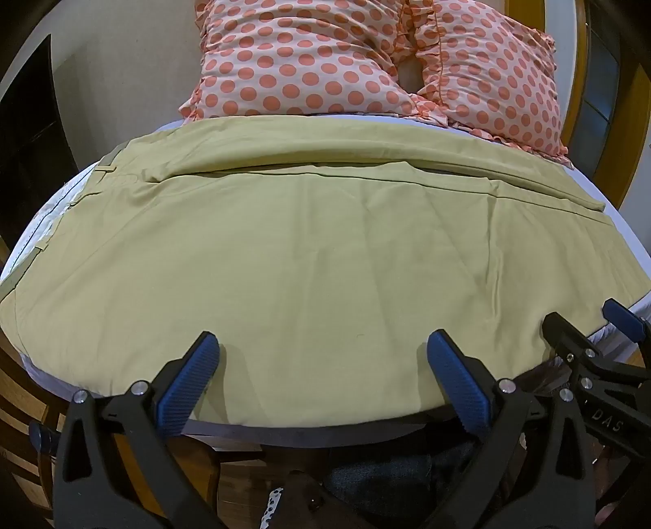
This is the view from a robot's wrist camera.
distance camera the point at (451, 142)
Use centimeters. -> About 27.1 centimeters.
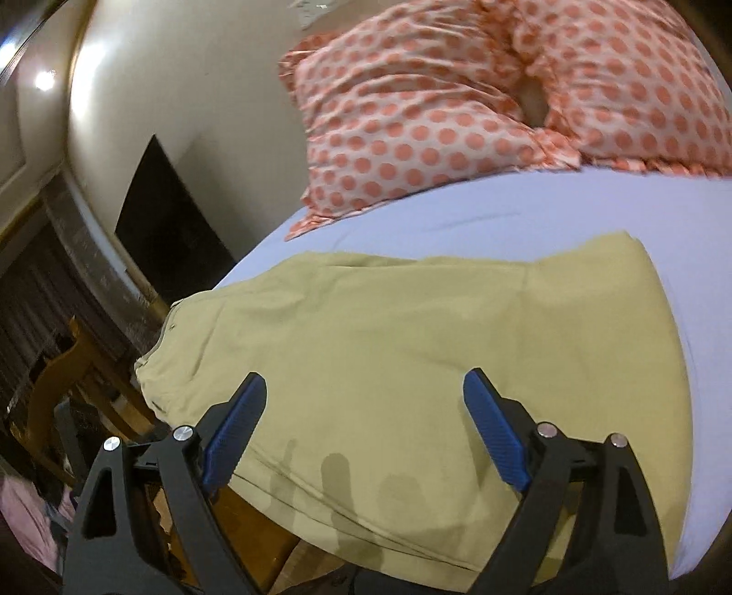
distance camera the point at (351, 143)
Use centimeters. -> About 42.8 centimeters.
